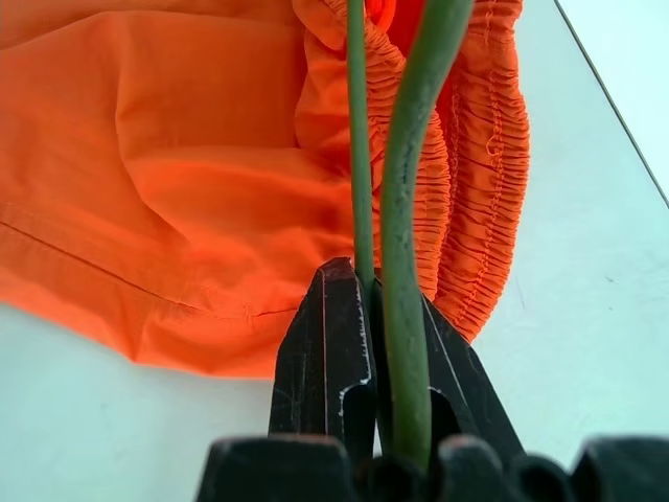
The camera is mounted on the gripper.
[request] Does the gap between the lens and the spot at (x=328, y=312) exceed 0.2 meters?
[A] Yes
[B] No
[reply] B
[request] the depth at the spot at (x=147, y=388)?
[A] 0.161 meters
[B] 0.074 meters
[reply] A
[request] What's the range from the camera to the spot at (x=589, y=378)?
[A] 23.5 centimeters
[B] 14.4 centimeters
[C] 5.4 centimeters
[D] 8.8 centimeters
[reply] A
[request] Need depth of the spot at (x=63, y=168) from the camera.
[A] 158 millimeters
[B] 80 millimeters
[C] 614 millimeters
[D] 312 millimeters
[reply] A
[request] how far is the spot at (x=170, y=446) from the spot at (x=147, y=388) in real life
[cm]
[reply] 2.4 centimeters
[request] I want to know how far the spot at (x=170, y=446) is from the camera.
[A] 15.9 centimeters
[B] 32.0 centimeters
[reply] A
